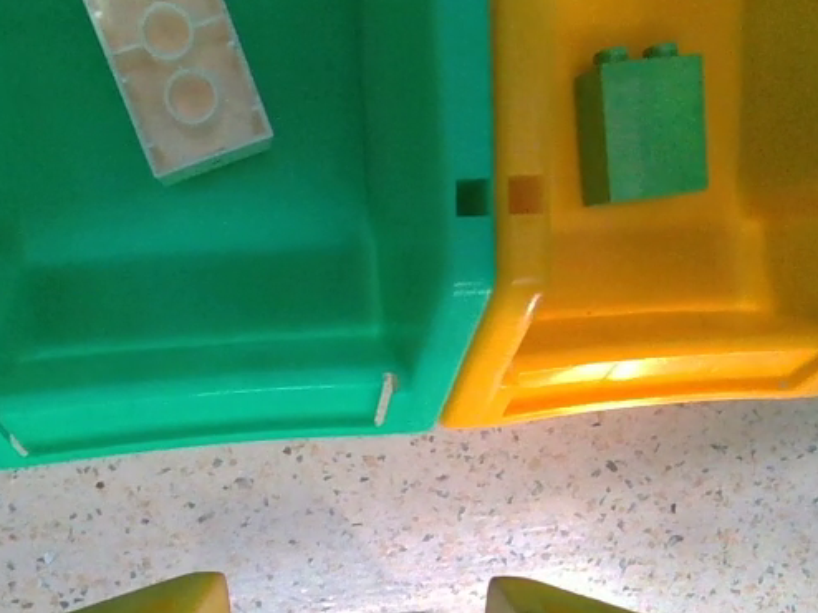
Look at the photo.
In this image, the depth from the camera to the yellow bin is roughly 20 cm.
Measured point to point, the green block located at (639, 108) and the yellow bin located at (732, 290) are 7 cm apart.
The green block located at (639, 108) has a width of 3 cm.
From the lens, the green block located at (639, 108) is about 18 cm away.
